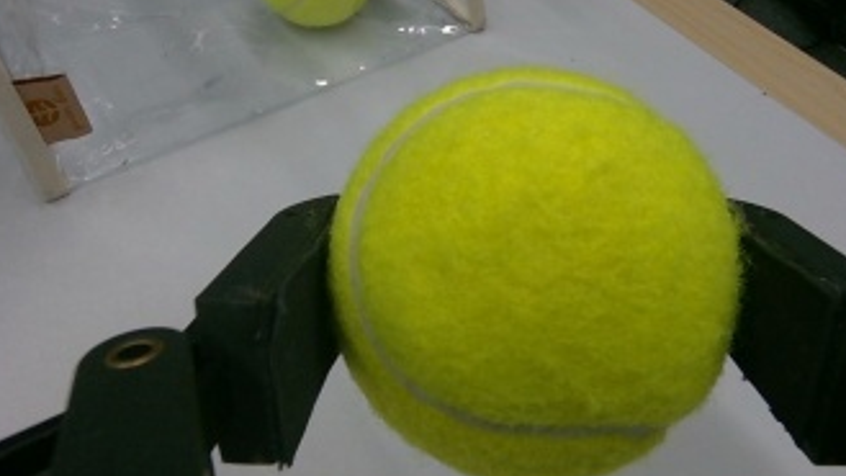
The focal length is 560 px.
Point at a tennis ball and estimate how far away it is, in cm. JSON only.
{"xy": [536, 230], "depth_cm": 7.0}
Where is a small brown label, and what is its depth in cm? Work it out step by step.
Location: (47, 96)
Opposite edges: (31, 117), (77, 94)
Size in pixels = √((77 - 31)² + (117 - 94)²) = 51 px
Real size ≈ 2.0 cm
Distance from the camera = focal length · real size / size in pixels = 560 · 2.0 / 51 = 22.0 cm
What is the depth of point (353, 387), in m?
0.211
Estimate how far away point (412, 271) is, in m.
0.073
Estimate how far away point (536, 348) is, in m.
0.070
